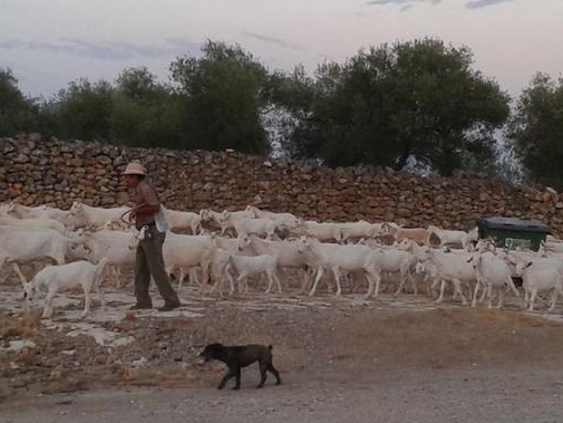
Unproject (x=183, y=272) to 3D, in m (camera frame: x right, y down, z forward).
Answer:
(-1.79, 1.12, 19.83)

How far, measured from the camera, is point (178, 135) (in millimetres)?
41915

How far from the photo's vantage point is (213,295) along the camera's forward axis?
59.4ft

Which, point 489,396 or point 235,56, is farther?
point 235,56

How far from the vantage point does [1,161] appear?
29146 millimetres

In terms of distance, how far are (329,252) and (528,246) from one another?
21.2 ft

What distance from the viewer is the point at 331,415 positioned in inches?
438

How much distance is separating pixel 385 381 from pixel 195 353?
2430mm

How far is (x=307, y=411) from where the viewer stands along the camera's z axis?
11.4m

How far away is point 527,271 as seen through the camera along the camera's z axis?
1886 centimetres

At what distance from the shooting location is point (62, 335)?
14231 millimetres

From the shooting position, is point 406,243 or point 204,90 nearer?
point 406,243

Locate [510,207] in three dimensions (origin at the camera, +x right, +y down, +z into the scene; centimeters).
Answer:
(690, -14, 3270)

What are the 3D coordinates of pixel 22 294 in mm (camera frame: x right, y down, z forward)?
(-4025, 1280, 16866)

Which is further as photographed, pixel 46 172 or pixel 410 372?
pixel 46 172

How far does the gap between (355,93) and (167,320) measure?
91.3 feet

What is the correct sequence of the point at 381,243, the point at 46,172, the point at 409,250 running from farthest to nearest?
the point at 46,172 > the point at 381,243 > the point at 409,250

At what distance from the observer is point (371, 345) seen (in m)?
15.0

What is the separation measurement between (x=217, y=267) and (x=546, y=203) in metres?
17.3

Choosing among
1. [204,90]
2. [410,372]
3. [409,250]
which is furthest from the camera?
[204,90]

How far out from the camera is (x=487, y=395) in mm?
12335

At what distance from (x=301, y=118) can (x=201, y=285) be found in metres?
25.6

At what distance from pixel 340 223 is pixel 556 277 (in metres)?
8.25
